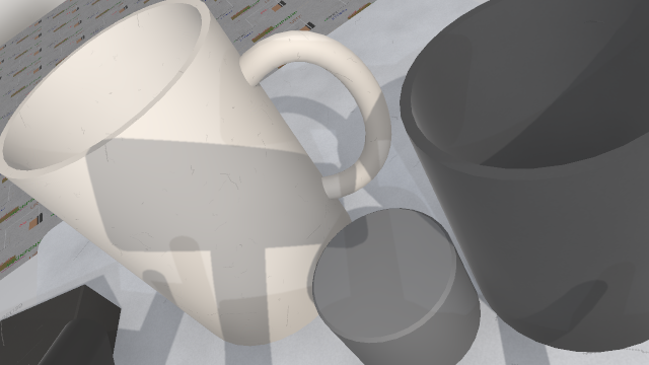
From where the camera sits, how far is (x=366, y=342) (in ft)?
0.507

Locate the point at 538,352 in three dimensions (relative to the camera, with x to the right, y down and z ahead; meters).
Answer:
(0.067, 0.053, 0.164)

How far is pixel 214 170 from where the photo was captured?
0.509 feet

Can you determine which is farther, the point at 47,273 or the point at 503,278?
the point at 47,273

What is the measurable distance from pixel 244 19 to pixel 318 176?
2.334m

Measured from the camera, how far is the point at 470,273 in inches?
7.56

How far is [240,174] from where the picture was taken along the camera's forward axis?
0.533ft

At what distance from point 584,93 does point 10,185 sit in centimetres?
265.9

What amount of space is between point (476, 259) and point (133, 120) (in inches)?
3.98

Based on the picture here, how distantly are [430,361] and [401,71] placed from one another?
0.557ft

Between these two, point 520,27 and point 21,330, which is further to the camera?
point 21,330

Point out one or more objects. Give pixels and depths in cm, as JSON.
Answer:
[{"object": "mug", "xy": [537, 114], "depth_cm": 17.4}, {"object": "cylinder", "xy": [397, 291], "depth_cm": 16.0}]

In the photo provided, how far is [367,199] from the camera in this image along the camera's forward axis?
0.779 ft

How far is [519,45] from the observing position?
15.5cm

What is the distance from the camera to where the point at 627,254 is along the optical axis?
12.0 cm

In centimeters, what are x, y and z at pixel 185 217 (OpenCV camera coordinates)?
(-4.2, 1.1, 15.7)

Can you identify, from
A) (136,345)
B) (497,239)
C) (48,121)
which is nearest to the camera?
(497,239)

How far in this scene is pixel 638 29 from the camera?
0.135m
